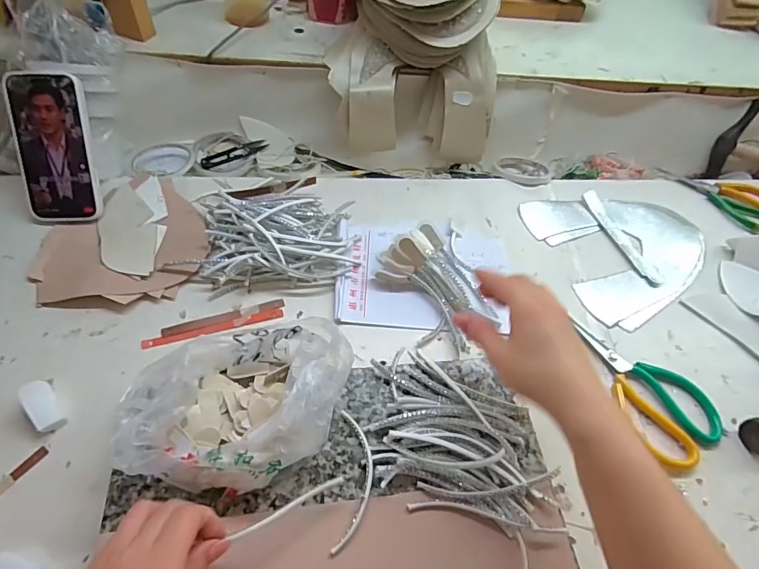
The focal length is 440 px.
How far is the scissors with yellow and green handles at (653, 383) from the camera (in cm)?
48.4
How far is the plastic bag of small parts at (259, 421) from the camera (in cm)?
37.9
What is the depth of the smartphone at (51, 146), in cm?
52.3
